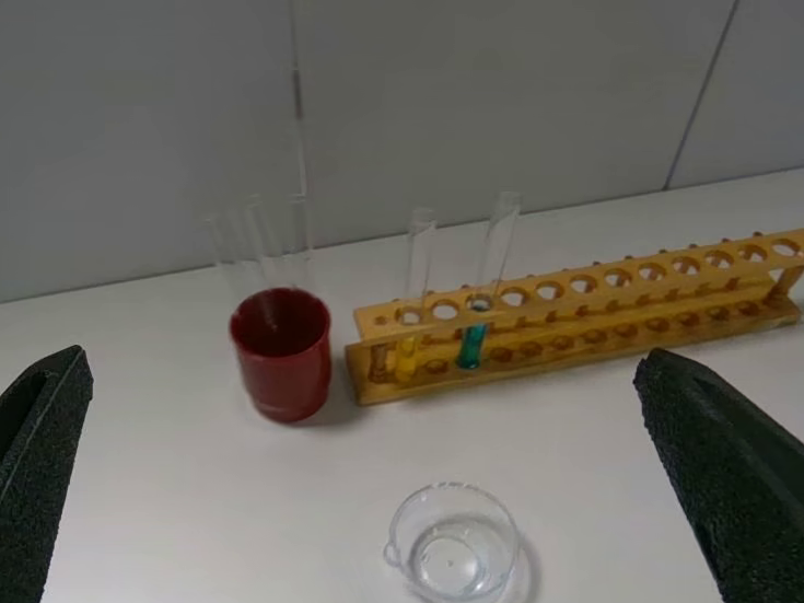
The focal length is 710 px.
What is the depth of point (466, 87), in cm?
64.0
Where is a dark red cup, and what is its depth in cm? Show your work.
Position in the image: (278, 324)
Edges: (279, 288), (282, 421)
Span in pixels = sqrt((282 - 279)**2 + (421 - 288)**2) = 133 px
Physical span ~ 11.2 cm
Distance from the camera = focal length * physical span / span in pixels = 710 * 11.2 / 133 = 59.8 cm
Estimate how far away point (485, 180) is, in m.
0.72
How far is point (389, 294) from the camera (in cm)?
68.7
